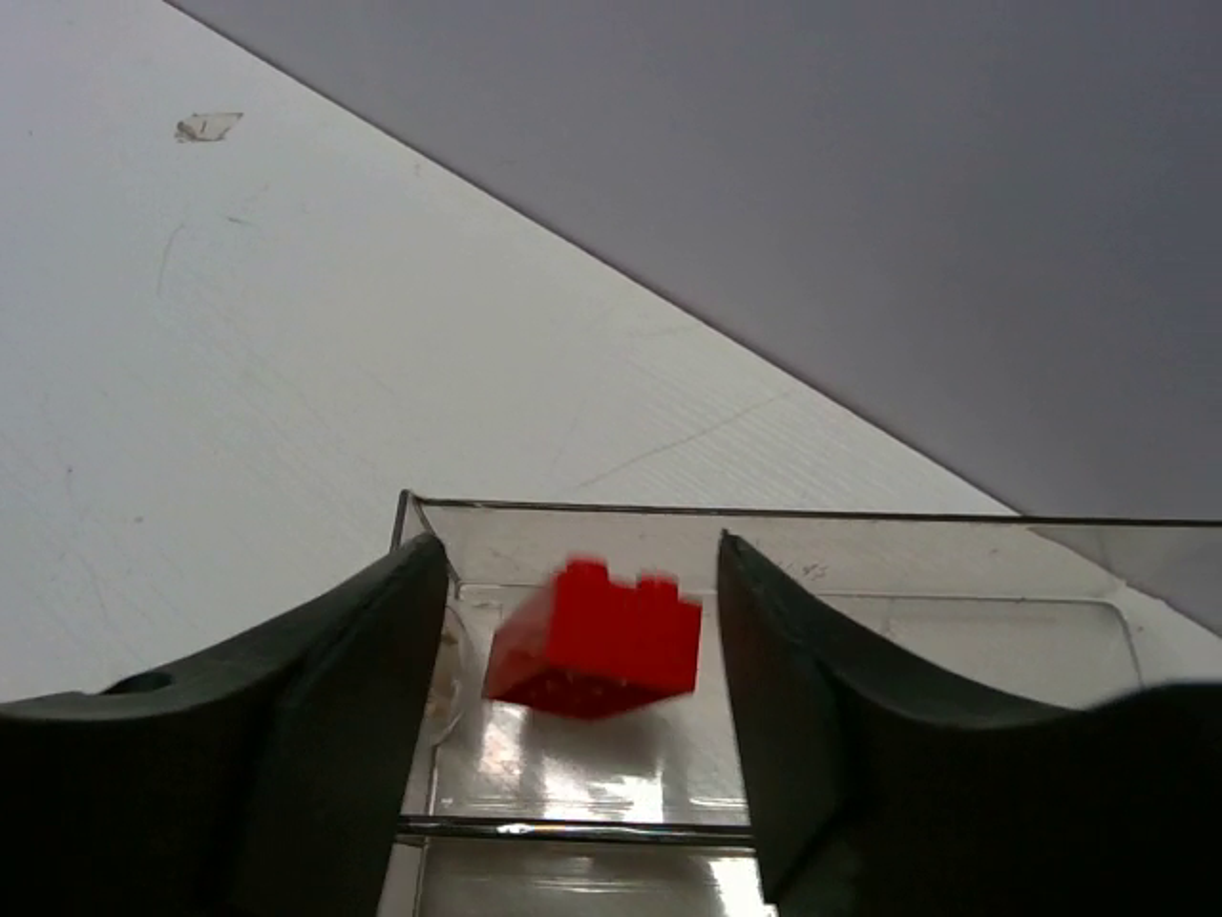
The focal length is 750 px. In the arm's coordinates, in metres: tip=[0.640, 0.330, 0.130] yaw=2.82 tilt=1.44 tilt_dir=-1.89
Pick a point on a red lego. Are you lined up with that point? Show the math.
Red lego: pixel (596, 648)
Spot straight below the gripper: (583, 607)
Error right in the picture ≈ 0.003 m
Error up in the picture ≈ -0.009 m
Picture right, in the arm's axes = (cos(yaw), sin(yaw)) = (cos(2.82), sin(2.82)) = (-0.949, 0.316)
Picture up, in the arm's axes = (-sin(yaw), cos(yaw)) = (-0.316, -0.949)
Move = error right × picture right + error up × picture up = 0.003 × (-0.949, 0.316) + (-0.009) × (-0.316, -0.949) = (0.000, 0.009) m
Target = tip + move = (0.640, 0.330) + (0.000, 0.009) = (0.640, 0.339) m
Distance to move = √(0.000² + 0.009²) = 0.009 m
Lined up (within 0.02 m)? 0.009 < 0.02, so yes
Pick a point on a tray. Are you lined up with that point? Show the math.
Tray: pixel (1012, 606)
Spot straight below the gripper: (583, 607)
Error right in the picture ≈ 0.140 m
Error up in the picture ≈ 0.028 m
Picture right, in the arm's axes = (cos(yaw), sin(yaw)) = (cos(2.82), sin(2.82)) = (-0.949, 0.316)
Picture up, in the arm's axes = (-sin(yaw), cos(yaw)) = (-0.316, -0.949)
Move = error right × picture right + error up × picture up = 0.140 × (-0.949, 0.316) + 0.028 × (-0.316, -0.949) = (-0.142, 0.018) m
Target = tip + move = (0.640, 0.330) + (-0.142, 0.018) = (0.498, 0.348) m
Distance to move = √((-0.142)² + 0.018²) = 0.143 m
Lined up (within 0.02 m)? 0.143 ≥ 0.02, so no
